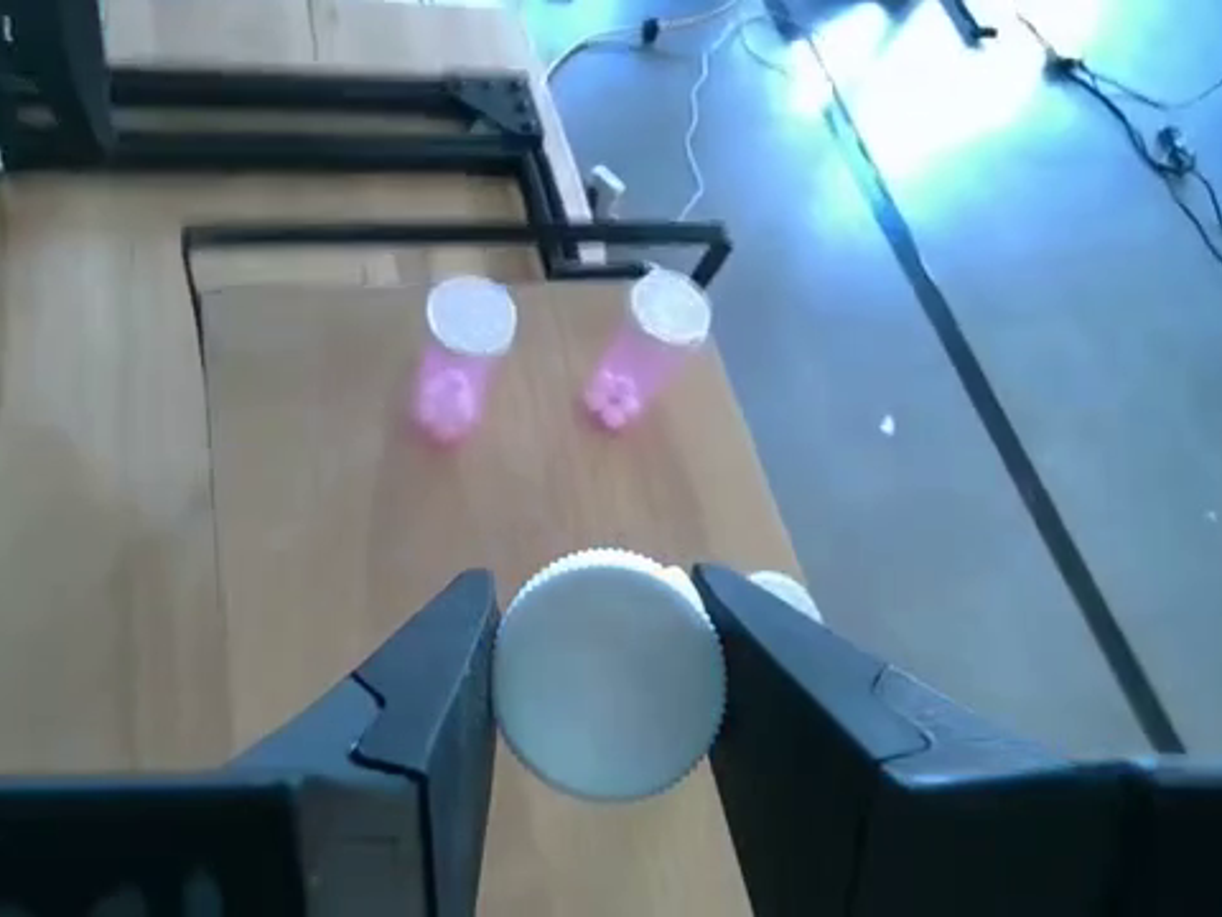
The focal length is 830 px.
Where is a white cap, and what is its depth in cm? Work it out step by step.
Location: (612, 676)
Opposite edges: (609, 548), (609, 801)
Size in the image = 801 - 548 = 253 px
Real size: about 2.7 cm
Distance from the camera = focal length * real size / size in the image = 830 * 2.7 / 253 = 8.9 cm
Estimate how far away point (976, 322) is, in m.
1.88
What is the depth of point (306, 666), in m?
0.24
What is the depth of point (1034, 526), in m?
1.64
